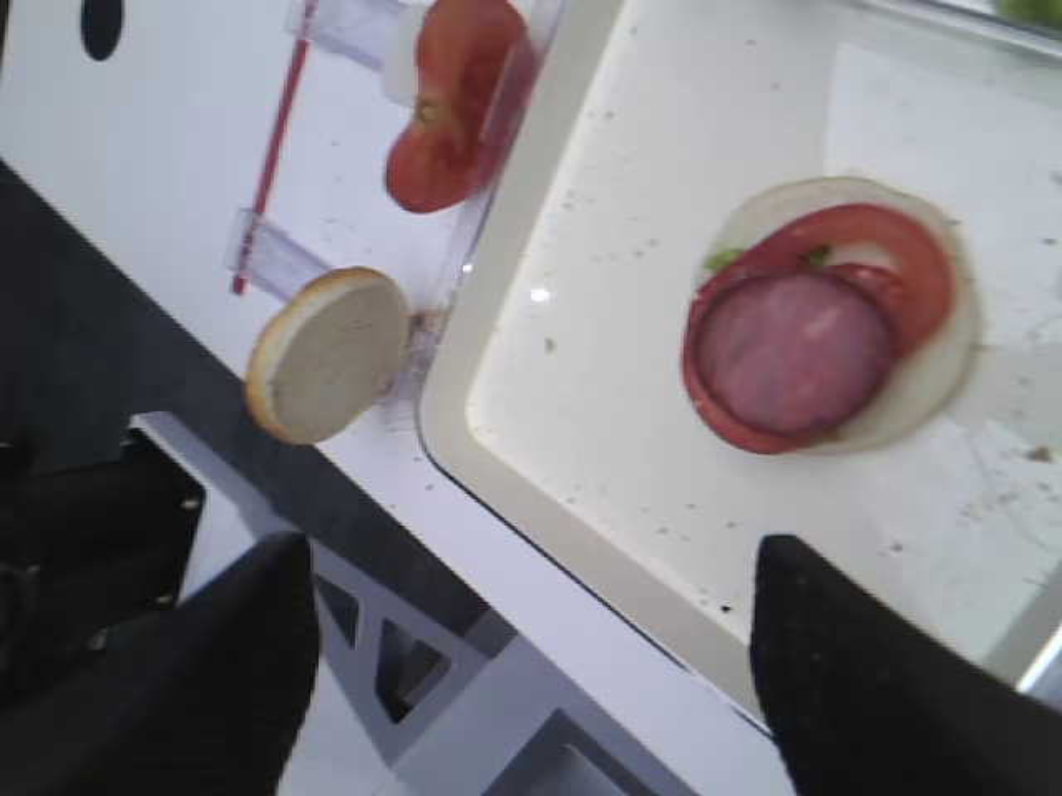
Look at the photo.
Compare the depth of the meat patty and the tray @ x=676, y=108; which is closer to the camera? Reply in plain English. The meat patty is nearer the lens.
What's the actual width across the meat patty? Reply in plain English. I'd put it at 2.2 inches.
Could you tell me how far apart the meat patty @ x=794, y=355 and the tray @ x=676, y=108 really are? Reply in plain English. approx 4.5 inches
